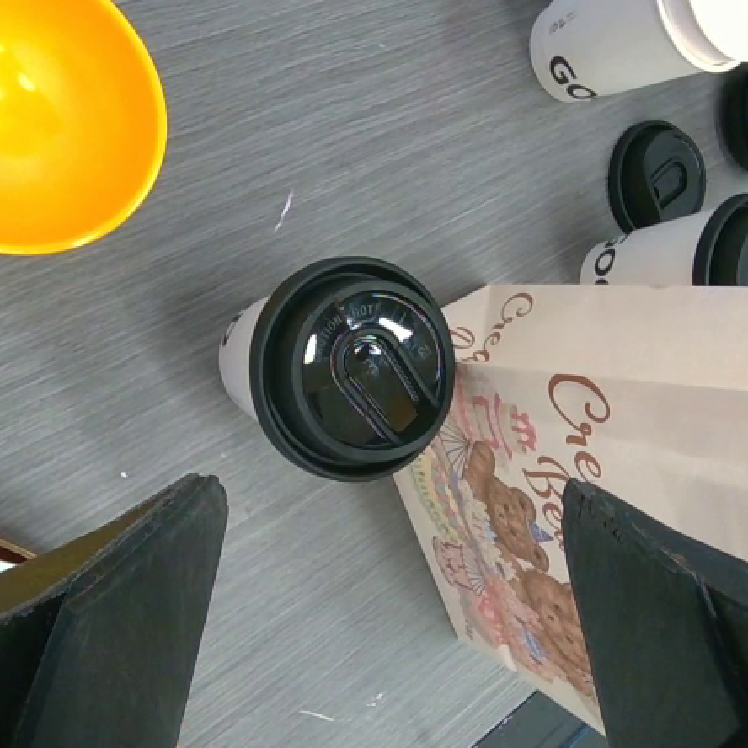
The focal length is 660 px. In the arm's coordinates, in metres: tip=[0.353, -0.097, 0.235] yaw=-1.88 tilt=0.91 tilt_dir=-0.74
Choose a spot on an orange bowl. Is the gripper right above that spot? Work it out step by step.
Orange bowl: pixel (17, 117)
Spot straight below the gripper: (195, 414)
Error right in the picture ≈ -0.075 m
Error up in the picture ≈ 0.129 m
Picture right, in the arm's axes = (cos(yaw), sin(yaw)) = (cos(-1.88), sin(-1.88)) = (-0.304, -0.953)
Picture up, in the arm's axes = (-sin(yaw), cos(yaw)) = (0.953, -0.304)
Move = error right × picture right + error up × picture up = -0.075 × (-0.304, -0.953) + 0.129 × (0.953, -0.304) = (0.146, 0.032) m
New position = tip + move = (0.353, -0.097) + (0.146, 0.032) = (0.499, -0.065) m
Length of the move = √(0.146² + 0.032²) = 0.149 m
Lined up (within 0.02 m)? 0.149 ≥ 0.02, so no
